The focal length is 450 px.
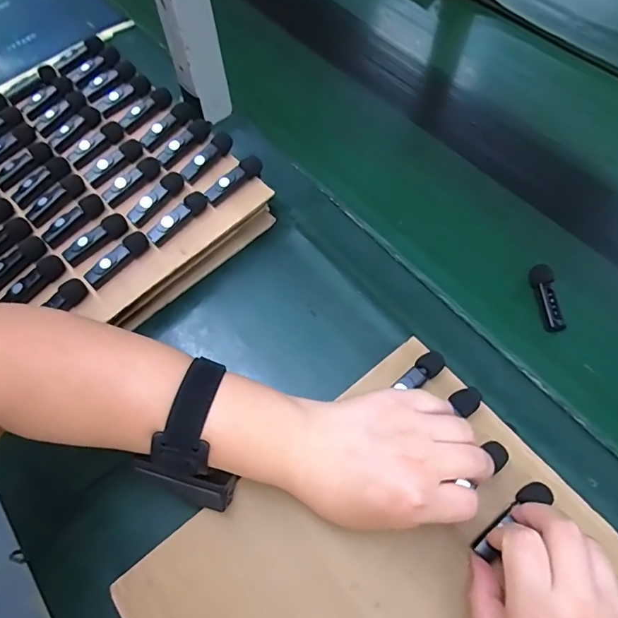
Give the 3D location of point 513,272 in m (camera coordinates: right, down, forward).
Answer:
(0.209, -0.036, 0.471)

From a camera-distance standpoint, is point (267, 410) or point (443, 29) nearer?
point (267, 410)

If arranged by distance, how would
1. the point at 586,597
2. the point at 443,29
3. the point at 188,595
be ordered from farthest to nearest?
the point at 443,29 > the point at 188,595 > the point at 586,597

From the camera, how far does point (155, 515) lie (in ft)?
1.09

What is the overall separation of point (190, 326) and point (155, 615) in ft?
0.76

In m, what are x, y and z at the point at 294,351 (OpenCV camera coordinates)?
(-0.014, 0.040, 0.422)

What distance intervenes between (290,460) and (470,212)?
413mm

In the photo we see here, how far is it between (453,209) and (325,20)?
0.36 metres

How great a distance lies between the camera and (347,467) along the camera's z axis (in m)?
0.26

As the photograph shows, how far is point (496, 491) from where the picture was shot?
325 mm

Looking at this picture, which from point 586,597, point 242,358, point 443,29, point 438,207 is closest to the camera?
point 586,597

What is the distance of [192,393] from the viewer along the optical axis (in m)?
0.27

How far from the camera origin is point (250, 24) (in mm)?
485

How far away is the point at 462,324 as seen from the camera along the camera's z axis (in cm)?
42.4

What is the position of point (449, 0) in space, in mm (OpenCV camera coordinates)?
(215, -473, 712)

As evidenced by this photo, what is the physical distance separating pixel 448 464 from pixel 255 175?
1.042ft

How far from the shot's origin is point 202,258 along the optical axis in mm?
445

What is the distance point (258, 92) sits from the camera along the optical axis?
0.54 m

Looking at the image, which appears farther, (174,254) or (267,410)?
(174,254)

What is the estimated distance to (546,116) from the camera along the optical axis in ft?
2.15

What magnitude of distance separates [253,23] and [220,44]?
1.86 inches

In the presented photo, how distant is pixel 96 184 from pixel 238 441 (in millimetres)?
324

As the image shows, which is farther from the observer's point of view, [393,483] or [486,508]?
[486,508]
